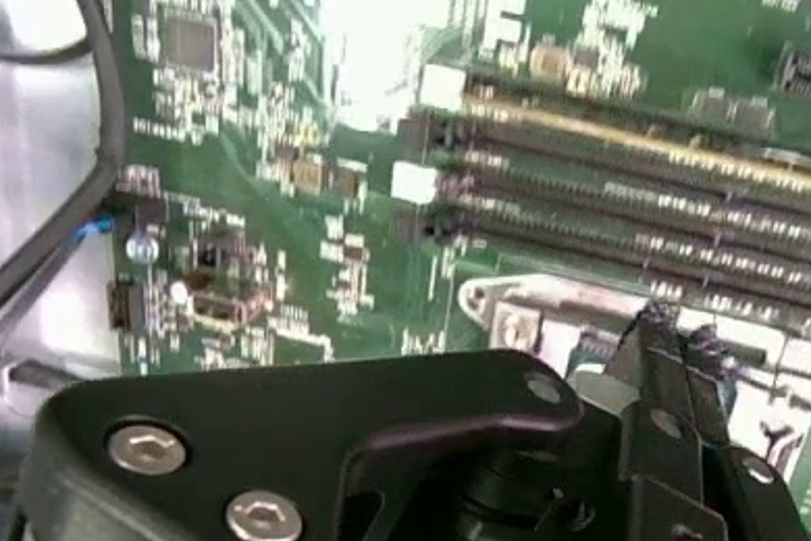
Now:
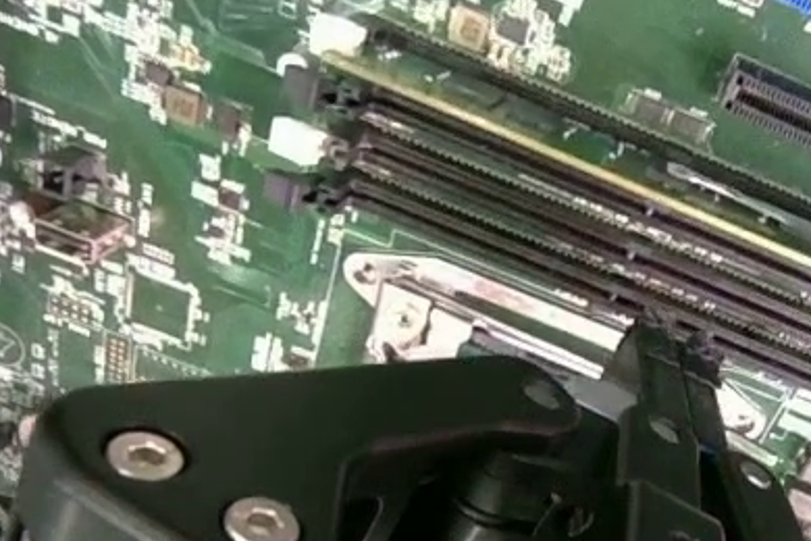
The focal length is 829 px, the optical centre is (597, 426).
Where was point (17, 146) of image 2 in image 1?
[171, 238]
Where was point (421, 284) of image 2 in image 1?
[529, 299]
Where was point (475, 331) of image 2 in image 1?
[582, 336]
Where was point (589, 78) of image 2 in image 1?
[658, 87]
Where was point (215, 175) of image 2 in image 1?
[339, 233]
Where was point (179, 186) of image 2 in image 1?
[309, 248]
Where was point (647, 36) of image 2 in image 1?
[705, 42]
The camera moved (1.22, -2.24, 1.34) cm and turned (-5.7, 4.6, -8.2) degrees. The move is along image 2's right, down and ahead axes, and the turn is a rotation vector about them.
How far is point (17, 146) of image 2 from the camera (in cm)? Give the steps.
Same point in image 1: (171, 238)
Lens distortion: too large to triangulate
Estimated depth ≈ 18.0 cm
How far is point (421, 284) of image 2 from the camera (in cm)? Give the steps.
Same point in image 1: (529, 299)
Lens distortion: small
Corrected for the turn = (529, 299) rotated by (5.7, -4.6, 8.2) degrees = (485, 198)
Shift in y = 198 − 284 = -86 px
Pixels from centre = 198 − 426 = -228 px
Depth = (focal length × move down − pixels from centre × move ahead) ÷ shift = (829 × (-2.24) − (-228) × 1.34) ÷ (-86) = (-1856.96 − (-305.52)) ÷ (-86) = -1551.44 ÷ (-86) = 18.0 cm
